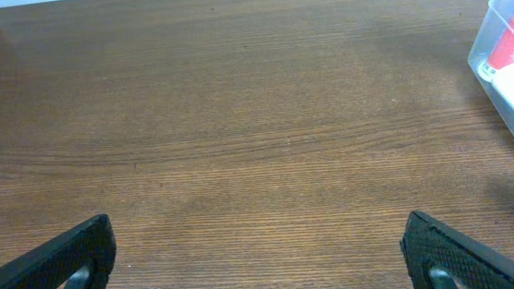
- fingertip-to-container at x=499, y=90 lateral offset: right: 21.8 centimetres
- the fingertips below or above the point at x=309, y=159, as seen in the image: below
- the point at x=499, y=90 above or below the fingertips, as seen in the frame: above
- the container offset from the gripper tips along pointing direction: 18.7 centimetres
